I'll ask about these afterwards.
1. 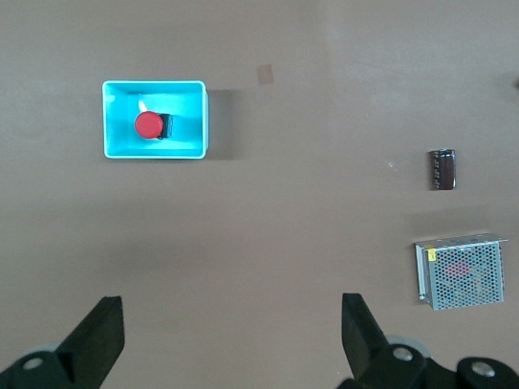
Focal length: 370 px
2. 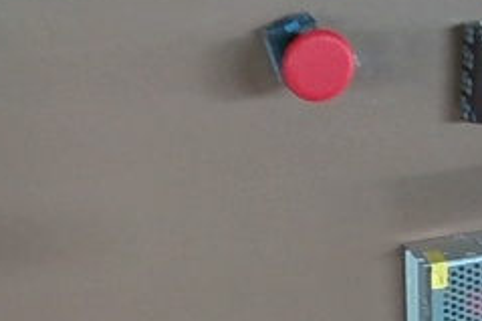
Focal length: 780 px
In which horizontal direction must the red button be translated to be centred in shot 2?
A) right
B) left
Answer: B
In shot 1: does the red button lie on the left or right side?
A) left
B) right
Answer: A
